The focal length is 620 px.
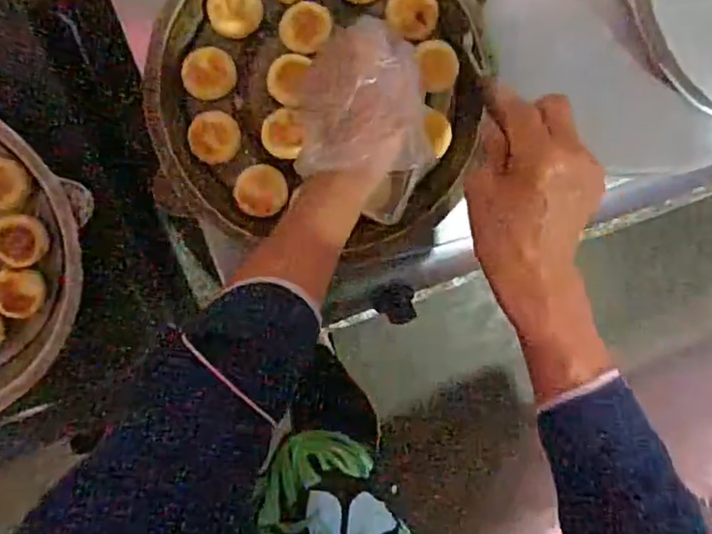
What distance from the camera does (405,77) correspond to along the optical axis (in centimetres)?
38.2

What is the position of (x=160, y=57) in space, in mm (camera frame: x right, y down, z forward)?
(-144, -156, 441)

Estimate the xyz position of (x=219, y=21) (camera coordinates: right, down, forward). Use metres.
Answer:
(-0.102, -0.185, 0.444)

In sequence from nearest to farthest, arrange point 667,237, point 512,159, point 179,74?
point 512,159, point 179,74, point 667,237

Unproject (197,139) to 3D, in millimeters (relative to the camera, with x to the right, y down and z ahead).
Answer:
(-120, -99, 463)

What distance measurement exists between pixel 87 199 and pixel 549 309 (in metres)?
0.333

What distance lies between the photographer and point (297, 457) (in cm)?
71.1

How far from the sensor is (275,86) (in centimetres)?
46.0

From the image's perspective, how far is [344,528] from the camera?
616 millimetres

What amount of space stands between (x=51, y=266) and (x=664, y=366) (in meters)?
1.207

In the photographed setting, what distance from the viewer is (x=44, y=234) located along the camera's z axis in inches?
18.86

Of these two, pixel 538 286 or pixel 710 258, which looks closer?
pixel 538 286

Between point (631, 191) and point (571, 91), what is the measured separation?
182mm

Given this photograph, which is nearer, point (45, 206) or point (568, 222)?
point (568, 222)

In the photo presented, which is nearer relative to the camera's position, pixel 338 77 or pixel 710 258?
pixel 338 77

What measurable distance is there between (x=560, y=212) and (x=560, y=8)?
21.3 centimetres

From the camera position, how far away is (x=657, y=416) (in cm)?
134.7

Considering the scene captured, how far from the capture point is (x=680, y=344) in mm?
1292

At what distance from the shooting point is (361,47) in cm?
39.3

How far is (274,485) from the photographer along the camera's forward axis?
699 millimetres

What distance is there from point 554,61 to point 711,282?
0.947 meters

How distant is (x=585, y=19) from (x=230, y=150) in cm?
29.6

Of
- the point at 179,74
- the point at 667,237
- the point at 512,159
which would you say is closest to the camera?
the point at 512,159
